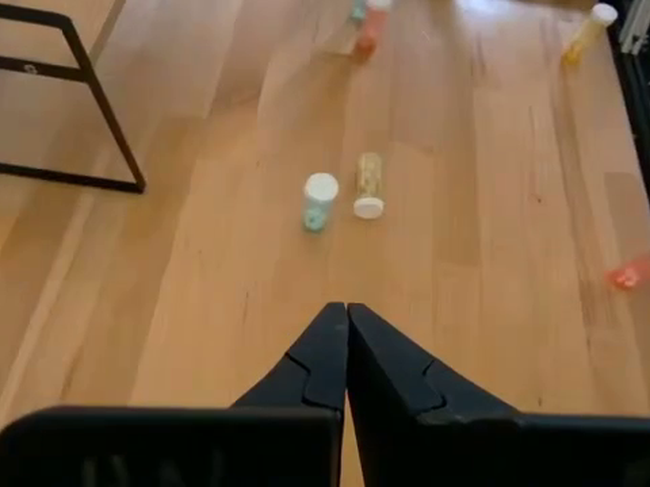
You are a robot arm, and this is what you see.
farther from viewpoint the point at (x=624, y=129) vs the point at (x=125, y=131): the point at (x=624, y=129)
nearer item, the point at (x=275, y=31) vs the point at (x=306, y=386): the point at (x=306, y=386)
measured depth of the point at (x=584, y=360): 39.2 centimeters
